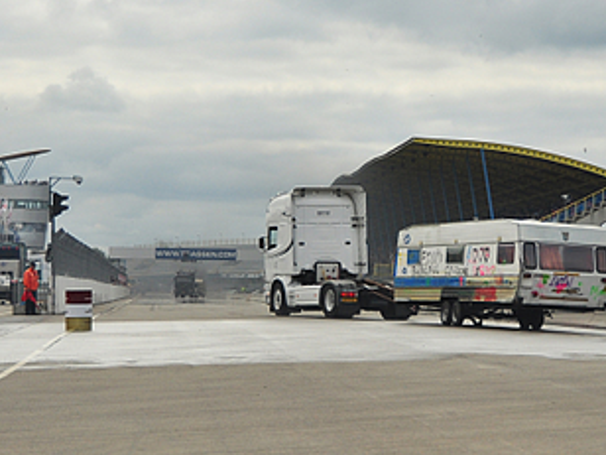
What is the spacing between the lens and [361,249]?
39589 millimetres

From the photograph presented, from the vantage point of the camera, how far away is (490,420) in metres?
11.2

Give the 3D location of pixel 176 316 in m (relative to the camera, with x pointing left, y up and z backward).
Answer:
(4.41, -3.09, -44.83)

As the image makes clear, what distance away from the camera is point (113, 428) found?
1093cm

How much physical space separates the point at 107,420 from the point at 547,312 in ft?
69.7

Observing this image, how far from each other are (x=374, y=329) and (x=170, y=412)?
18.4 metres

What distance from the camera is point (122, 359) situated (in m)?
19.6

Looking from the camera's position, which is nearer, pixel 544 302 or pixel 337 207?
pixel 544 302

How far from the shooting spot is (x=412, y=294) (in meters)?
35.6

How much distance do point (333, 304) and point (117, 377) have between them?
2305 cm

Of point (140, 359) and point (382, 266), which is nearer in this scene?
point (140, 359)

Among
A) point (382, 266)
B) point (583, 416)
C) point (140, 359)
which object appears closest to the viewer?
point (583, 416)

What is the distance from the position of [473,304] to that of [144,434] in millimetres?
22515

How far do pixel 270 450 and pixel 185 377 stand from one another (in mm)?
6585

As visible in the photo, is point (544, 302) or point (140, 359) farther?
point (544, 302)

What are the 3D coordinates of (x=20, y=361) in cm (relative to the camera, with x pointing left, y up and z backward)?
(422, -200, -1940)

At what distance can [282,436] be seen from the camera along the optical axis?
1026cm

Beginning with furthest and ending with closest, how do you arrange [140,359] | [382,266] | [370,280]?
[382,266] → [370,280] → [140,359]

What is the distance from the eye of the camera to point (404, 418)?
37.4 ft

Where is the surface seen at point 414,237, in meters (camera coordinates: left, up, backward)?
(-3.15, -0.28, -36.04)

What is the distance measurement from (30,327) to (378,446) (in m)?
25.1

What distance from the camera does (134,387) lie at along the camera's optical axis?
14.8 meters

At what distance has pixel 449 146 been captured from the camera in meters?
76.4
